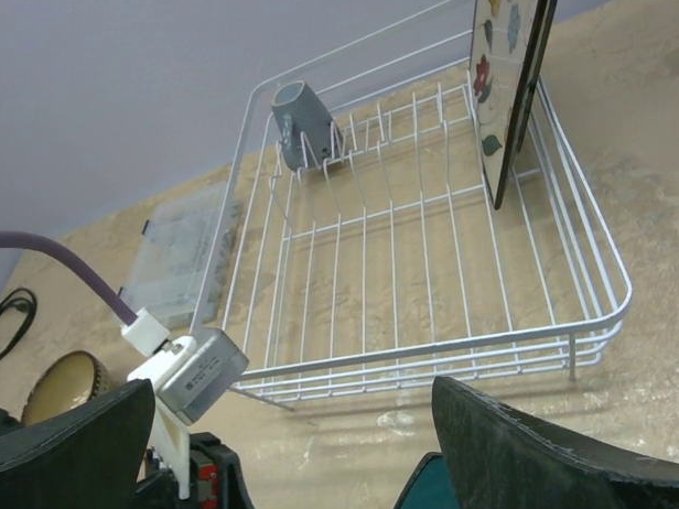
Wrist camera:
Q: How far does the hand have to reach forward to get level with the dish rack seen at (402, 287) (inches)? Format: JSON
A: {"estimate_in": 9.6}
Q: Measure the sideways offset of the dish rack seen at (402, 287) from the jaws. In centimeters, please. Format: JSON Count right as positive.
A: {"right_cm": 10.8}
